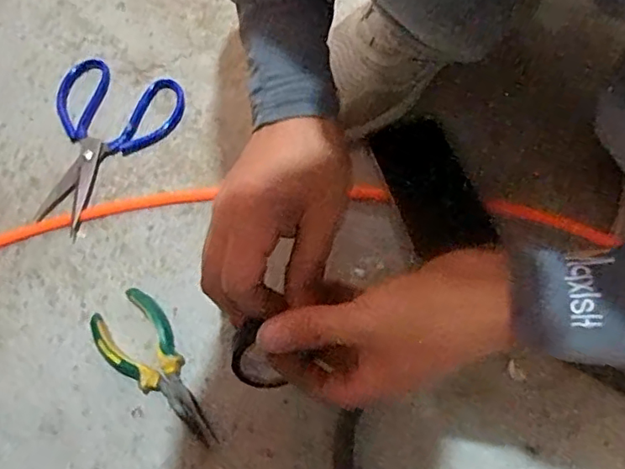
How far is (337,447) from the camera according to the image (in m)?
0.48

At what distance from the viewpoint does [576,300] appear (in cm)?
27.7

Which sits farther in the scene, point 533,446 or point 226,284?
point 533,446

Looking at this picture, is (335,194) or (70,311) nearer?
(335,194)

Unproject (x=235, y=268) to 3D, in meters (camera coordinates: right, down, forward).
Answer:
(-0.047, 0.021, 0.344)

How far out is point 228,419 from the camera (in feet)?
1.62

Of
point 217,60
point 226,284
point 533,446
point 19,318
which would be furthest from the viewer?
point 217,60

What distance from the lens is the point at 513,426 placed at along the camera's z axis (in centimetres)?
48.2

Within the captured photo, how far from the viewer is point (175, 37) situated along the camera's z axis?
0.64 metres

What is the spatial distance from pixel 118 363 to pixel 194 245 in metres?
0.13

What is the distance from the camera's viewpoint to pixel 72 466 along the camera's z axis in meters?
0.49

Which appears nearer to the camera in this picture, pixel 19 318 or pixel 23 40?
pixel 19 318

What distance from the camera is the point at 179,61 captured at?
0.63 meters

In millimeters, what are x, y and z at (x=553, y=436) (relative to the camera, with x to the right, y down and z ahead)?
(201, 169, 476)

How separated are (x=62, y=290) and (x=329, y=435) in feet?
0.93

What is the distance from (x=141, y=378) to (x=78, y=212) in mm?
184

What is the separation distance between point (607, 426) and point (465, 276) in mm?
281

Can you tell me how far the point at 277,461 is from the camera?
1.562ft

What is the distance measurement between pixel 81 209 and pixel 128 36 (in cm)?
21.5

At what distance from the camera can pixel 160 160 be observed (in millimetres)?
587

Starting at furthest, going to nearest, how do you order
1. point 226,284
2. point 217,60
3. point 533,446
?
point 217,60
point 533,446
point 226,284

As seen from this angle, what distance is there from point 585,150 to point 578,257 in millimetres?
264

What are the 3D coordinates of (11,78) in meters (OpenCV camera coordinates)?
(-0.334, -0.173, 0.631)
